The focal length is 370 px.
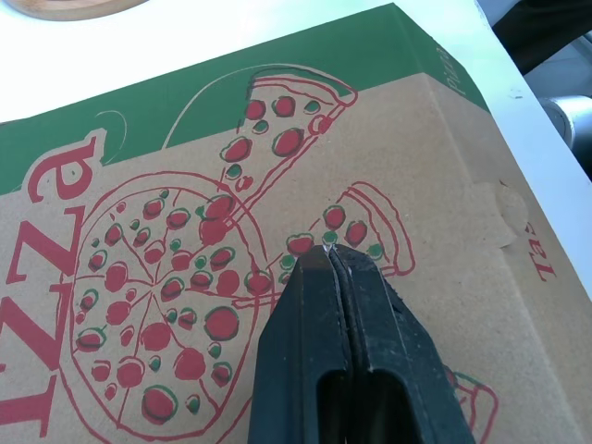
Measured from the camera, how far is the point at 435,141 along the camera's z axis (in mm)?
114

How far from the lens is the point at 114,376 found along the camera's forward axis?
0.111 metres

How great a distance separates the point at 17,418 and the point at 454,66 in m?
0.194

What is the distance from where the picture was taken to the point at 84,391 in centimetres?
11.1

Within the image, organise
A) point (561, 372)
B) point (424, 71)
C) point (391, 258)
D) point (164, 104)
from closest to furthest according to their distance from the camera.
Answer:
point (561, 372) < point (391, 258) < point (424, 71) < point (164, 104)

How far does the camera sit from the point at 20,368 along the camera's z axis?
121 mm

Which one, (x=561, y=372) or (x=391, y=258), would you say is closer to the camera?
(x=561, y=372)

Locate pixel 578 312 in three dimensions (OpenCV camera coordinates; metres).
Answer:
(0.071, 0.023, 0.092)

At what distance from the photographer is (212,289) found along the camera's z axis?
0.114m

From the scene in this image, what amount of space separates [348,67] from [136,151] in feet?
0.302

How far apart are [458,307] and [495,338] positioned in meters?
0.010

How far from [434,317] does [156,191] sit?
4.18 inches

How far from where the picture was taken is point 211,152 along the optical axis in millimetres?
140

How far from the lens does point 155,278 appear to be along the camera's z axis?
12.2cm

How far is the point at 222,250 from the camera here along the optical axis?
120 millimetres

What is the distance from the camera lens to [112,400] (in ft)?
0.353

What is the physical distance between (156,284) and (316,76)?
0.316 feet

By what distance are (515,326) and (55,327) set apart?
0.140 meters

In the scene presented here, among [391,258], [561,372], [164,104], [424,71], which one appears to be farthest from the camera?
[164,104]

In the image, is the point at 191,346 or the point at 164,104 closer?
the point at 191,346

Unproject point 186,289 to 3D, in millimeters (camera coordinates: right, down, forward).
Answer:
(-36, 22, 117)

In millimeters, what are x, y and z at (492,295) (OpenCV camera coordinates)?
(48, 18, 90)
